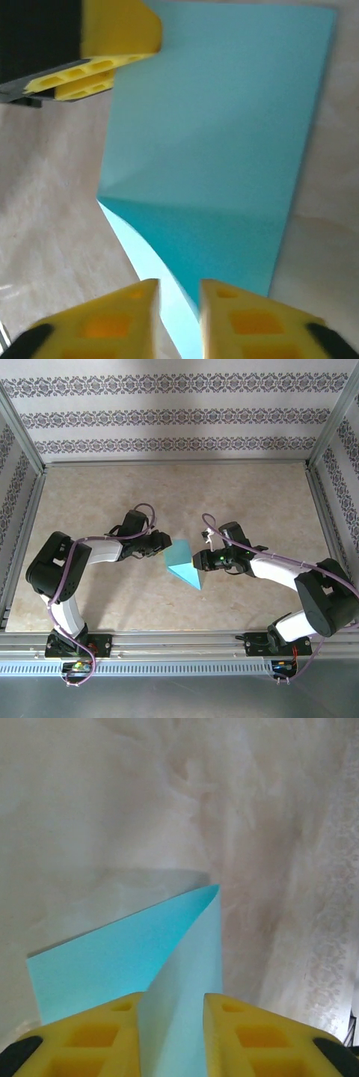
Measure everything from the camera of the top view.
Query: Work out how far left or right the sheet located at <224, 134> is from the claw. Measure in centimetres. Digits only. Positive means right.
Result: 2.1
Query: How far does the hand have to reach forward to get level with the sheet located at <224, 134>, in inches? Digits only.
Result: 2.6
